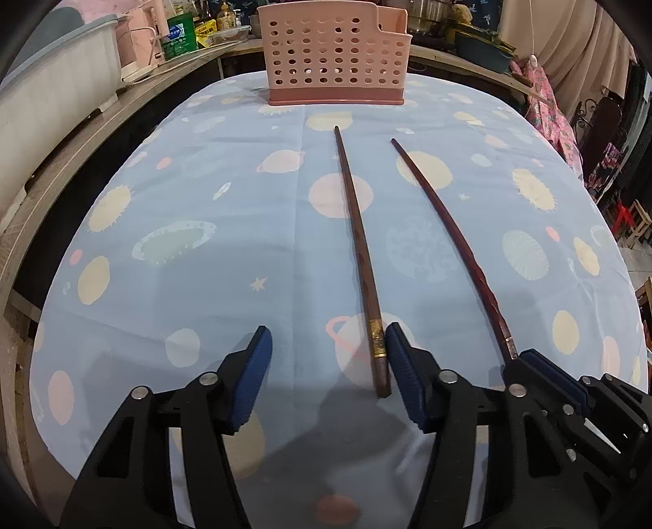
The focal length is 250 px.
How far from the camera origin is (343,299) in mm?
135

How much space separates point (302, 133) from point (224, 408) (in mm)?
240

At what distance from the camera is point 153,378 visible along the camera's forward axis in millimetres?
108

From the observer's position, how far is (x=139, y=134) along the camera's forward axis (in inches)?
10.97

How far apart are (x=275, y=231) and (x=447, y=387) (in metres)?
0.133

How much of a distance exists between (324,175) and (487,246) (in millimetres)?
135

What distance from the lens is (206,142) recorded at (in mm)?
231

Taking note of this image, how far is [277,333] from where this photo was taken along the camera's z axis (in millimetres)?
126

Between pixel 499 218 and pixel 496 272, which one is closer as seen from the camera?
pixel 496 272

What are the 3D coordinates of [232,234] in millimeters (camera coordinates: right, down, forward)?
(-64, -20, 161)

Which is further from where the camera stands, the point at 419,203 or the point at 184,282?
the point at 419,203

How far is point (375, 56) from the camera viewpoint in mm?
223

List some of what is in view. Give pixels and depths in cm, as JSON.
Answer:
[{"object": "desk", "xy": [204, 204], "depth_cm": 17.7}]

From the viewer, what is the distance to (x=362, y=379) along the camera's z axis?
11.2 centimetres

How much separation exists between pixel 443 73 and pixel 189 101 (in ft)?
2.502

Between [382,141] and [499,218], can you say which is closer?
[499,218]

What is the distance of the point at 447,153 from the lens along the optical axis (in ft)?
0.697

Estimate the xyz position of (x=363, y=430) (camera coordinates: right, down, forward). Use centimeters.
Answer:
(1.7, 7.9, 9.8)
